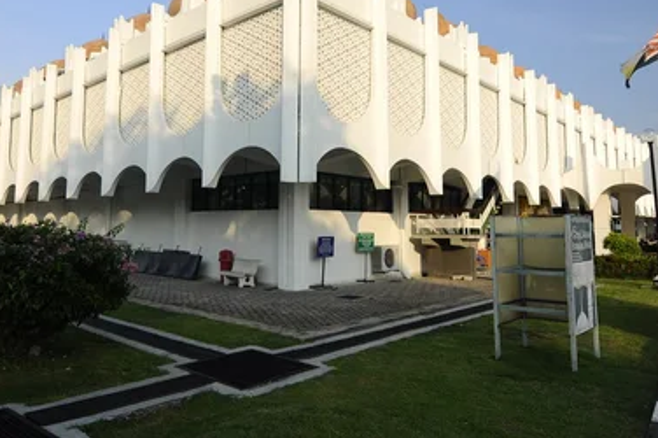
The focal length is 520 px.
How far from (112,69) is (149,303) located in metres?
12.3

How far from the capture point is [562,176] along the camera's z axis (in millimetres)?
29246

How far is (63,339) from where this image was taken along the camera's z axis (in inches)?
342

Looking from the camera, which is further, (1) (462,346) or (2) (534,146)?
(2) (534,146)

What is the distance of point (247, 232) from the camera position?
1805cm

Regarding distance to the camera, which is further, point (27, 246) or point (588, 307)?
point (588, 307)

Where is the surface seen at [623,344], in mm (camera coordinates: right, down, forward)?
(4876, 2034, 9173)

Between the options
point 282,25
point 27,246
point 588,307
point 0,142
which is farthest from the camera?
point 0,142

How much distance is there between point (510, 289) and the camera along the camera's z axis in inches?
340

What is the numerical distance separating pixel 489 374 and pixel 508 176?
17.6 m

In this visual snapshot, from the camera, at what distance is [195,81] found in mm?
17471

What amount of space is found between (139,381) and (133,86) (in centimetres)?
1646

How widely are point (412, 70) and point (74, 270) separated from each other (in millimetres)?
14257

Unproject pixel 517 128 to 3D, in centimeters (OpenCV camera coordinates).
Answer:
(916, -447, 2576)

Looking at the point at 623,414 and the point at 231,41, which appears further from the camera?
the point at 231,41

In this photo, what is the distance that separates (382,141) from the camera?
16.4m

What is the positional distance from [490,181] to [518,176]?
7.46 feet

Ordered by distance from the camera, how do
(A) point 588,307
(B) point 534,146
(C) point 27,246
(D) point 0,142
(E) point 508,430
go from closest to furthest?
(E) point 508,430 → (C) point 27,246 → (A) point 588,307 → (B) point 534,146 → (D) point 0,142

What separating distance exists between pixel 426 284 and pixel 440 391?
38.0ft

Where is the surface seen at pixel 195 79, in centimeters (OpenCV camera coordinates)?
(-461, -480, 1748)

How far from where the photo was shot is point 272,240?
56.5ft

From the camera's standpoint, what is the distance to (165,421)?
525 centimetres

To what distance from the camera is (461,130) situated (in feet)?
68.8
